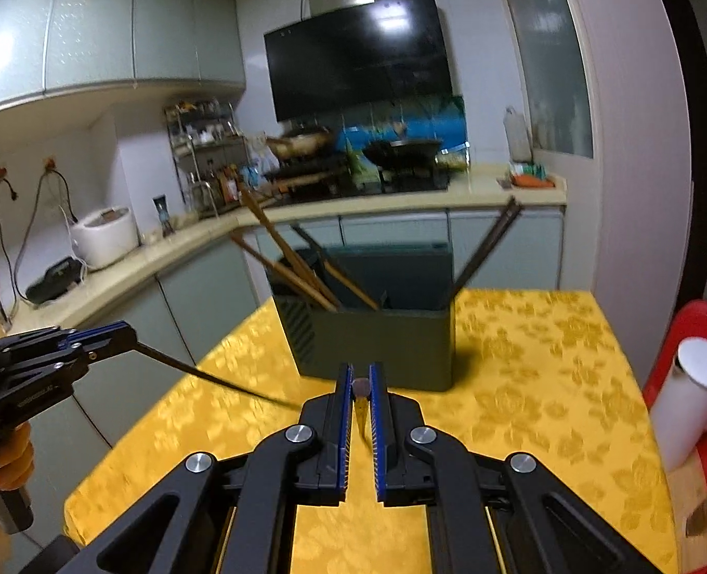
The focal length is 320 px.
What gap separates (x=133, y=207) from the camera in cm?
109.9

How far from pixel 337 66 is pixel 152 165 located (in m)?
0.950

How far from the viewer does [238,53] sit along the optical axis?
1364 millimetres

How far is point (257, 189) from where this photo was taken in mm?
1430

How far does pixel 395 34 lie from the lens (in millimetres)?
1064

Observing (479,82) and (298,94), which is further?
(298,94)

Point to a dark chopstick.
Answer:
(212, 378)

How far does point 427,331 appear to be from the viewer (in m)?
0.325

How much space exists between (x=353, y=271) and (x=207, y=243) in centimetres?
88.9

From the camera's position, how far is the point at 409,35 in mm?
1050

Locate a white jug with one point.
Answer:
(691, 400)

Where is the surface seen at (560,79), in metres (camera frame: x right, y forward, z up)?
(0.618, 0.662, 0.637)

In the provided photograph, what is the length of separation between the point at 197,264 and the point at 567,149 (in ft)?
4.203

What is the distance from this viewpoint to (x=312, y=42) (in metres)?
1.171

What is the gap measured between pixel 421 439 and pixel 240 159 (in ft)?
6.111

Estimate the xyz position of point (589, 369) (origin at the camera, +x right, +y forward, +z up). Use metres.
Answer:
(0.306, 0.323, -0.106)

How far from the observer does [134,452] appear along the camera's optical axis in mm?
313

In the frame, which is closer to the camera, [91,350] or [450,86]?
[91,350]

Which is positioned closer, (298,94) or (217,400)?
(217,400)
